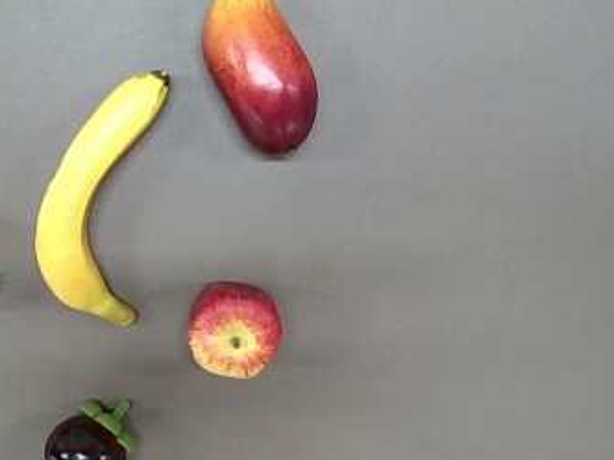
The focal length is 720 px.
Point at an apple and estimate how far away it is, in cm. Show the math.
Position in the image: (232, 333)
Opposite edges: (227, 375), (242, 284)
Span in the image = sqrt((242 - 227)**2 + (375 - 284)**2) = 92 px
Physical span ~ 6.5 cm
Depth = focal length * physical span / span in the image = 720 * 6.5 / 92 = 50.9 cm
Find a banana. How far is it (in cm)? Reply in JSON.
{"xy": [121, 119], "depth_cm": 49.3}
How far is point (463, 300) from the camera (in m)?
0.561
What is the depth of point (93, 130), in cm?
49.4
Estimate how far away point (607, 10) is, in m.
0.525
